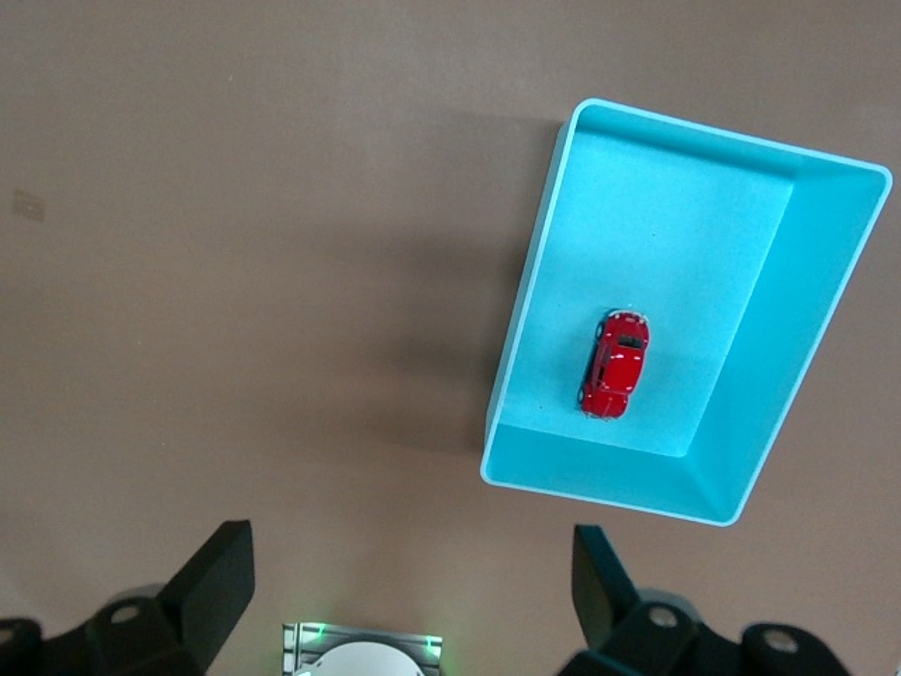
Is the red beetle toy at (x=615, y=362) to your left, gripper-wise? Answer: no
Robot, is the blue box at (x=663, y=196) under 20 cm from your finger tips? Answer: no
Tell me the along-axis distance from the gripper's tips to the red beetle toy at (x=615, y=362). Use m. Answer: 0.343
